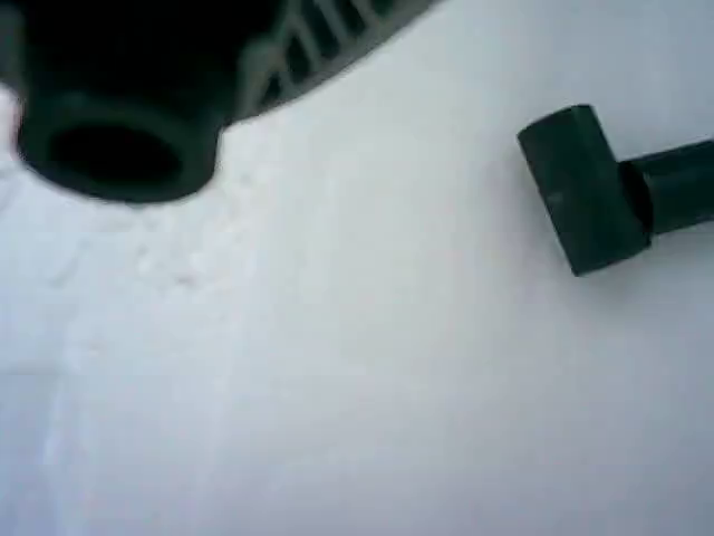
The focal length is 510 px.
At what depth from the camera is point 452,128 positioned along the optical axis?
0.786 ft

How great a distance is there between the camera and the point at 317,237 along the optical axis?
247 millimetres

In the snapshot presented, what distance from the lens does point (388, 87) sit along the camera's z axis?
237 mm

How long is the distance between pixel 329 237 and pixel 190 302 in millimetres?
76

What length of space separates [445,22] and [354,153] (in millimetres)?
71

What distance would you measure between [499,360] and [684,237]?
106mm

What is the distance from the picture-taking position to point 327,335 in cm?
25.3

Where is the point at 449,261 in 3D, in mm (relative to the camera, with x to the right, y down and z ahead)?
(48, 1, 248)

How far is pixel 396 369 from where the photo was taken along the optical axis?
0.832ft

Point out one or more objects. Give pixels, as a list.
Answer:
- sleeve (117, 156)

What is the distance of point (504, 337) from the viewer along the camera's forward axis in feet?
0.824

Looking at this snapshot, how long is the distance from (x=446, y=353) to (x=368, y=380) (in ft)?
0.135

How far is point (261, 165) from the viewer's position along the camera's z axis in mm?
242

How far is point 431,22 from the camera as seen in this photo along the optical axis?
232 mm

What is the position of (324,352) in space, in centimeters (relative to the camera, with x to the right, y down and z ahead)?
(-1.3, 4.6, 25.4)
